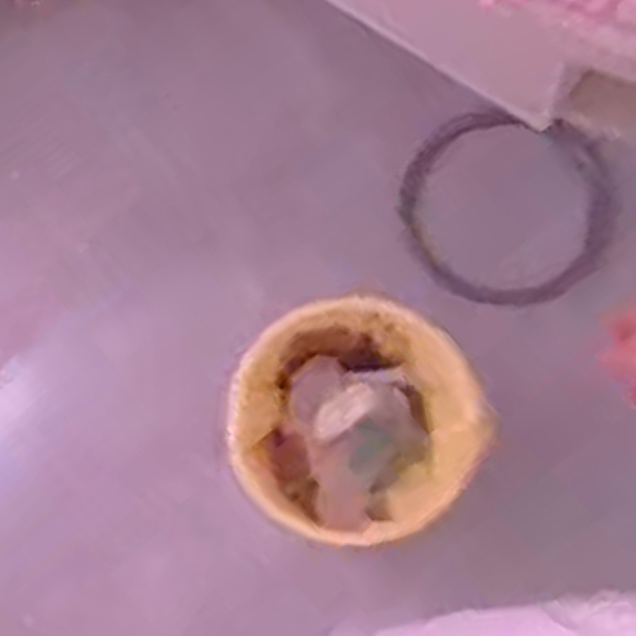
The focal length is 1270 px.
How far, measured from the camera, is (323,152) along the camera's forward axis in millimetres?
1865

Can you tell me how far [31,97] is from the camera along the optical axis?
1.811 meters

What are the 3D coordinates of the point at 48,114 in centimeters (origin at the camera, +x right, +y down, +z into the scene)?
(-39.2, -29.5, 182.7)

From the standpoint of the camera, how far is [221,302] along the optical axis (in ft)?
6.361

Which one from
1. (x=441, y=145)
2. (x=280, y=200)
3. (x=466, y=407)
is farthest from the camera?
(x=280, y=200)

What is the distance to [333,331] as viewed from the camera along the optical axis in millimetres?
1357

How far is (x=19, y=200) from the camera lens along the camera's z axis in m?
1.865

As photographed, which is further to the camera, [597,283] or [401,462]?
[597,283]

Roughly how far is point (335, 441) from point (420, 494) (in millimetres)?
110

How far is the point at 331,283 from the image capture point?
6.357ft

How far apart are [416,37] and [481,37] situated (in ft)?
0.239

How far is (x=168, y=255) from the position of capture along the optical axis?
192.0cm

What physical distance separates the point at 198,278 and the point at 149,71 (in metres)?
0.323

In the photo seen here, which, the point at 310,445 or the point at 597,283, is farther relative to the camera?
the point at 597,283

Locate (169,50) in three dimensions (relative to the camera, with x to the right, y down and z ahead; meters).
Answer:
(-0.211, -0.382, 1.800)

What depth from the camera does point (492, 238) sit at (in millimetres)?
1761

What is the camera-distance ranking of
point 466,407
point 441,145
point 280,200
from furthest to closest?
point 280,200
point 441,145
point 466,407

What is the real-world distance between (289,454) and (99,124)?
70.2 centimetres

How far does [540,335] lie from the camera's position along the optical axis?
6.013 ft

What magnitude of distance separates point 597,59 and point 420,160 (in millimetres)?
863

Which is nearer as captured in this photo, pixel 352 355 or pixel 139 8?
pixel 352 355

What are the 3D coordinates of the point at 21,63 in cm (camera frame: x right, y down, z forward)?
(-42.1, -36.1, 178.4)

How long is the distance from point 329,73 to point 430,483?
702mm
